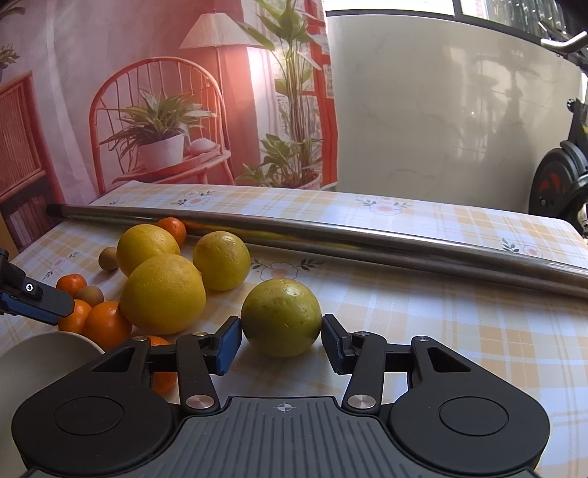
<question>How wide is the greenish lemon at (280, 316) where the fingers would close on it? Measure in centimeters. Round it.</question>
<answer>4 cm</answer>
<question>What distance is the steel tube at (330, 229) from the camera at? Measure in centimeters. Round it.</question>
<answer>22 cm</answer>
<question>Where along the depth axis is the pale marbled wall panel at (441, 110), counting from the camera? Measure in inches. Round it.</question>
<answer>36 in</answer>
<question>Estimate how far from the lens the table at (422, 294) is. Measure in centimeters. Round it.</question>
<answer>19 cm</answer>
